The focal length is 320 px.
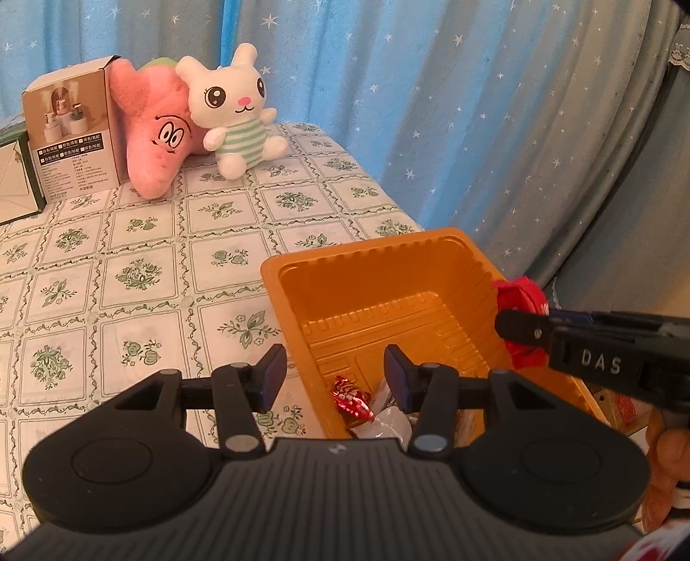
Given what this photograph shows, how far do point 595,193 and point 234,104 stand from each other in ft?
3.63

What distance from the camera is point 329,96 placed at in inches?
25.17

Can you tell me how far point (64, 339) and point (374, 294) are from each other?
0.31 meters

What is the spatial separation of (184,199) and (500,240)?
1.00 metres

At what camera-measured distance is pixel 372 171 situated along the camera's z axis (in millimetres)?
814

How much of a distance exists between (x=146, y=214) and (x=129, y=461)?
37.8 centimetres

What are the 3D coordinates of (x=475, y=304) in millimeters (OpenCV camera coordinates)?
(139, 32, 302)

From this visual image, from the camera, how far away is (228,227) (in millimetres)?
356

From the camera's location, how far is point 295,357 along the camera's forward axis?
0.20m

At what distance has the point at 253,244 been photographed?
1.129 ft

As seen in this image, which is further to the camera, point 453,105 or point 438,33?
point 453,105

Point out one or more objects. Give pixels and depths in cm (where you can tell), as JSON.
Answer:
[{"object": "red foil-wrapped sweet", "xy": [352, 399], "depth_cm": 21.3}, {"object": "brown product box", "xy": [73, 134]}, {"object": "tray", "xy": [388, 276], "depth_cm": 30.4}]

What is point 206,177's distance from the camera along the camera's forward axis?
424 mm

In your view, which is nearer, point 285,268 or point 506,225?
point 285,268

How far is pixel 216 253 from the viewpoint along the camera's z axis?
32.5cm

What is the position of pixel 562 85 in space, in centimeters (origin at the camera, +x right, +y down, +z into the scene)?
(64.5, -53.6, 63.3)

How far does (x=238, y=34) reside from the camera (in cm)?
44.9
